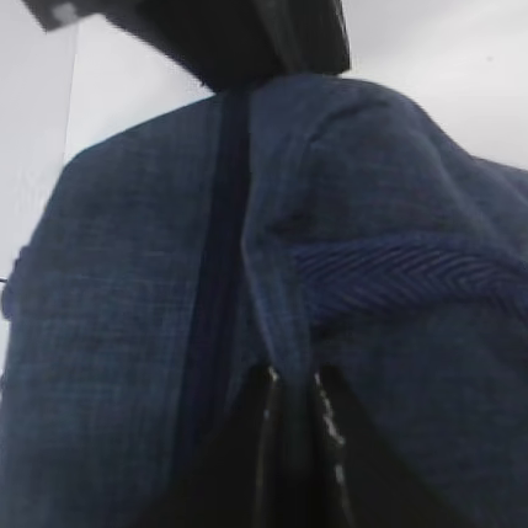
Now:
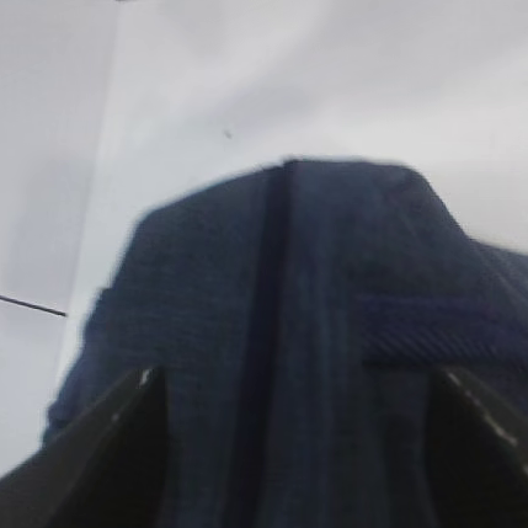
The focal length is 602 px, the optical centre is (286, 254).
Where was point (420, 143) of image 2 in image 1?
[405, 51]
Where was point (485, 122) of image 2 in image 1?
[478, 17]
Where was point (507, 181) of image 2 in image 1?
[507, 81]
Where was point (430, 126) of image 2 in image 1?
[415, 30]
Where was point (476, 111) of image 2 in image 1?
[467, 5]
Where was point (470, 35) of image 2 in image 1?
out of view
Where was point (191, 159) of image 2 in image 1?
[158, 101]
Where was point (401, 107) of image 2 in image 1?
[382, 13]
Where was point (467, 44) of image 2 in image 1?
out of view
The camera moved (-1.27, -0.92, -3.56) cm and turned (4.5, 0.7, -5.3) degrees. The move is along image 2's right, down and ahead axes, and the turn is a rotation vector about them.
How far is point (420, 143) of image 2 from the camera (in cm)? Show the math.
Same point in image 1: (405, 51)
Lens distortion: small
Corrected for the turn = (405, 51) rotated by (-4.5, -0.7, 5.3) degrees = (410, 114)
Shift in y = 114 - 143 = -29 px
Pixels from centre = 114 - 254 = -140 px
Depth = (focal length * move down - pixels from centre * move ahead) / shift = (602 * (-0.92) - (-140) * (-3.56)) / (-29) = (-553.84 - 498.4) / (-29) = -1052.24 / (-29) = 36.3 cm
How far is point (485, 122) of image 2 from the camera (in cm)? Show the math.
Same point in image 1: (478, 17)
Lens distortion: small
Corrected for the turn = (478, 17) rotated by (-4.5, -0.7, 5.3) degrees = (483, 88)
Shift in y = 88 - 122 = -34 px
Pixels from centre = 88 - 254 = -166 px
Depth = (focal length * move down - pixels from centre * move ahead) / shift = (602 * (-0.92) - (-166) * (-3.56)) / (-34) = (-553.84 - 590.96) / (-34) = -1144.8 / (-34) = 33.7 cm
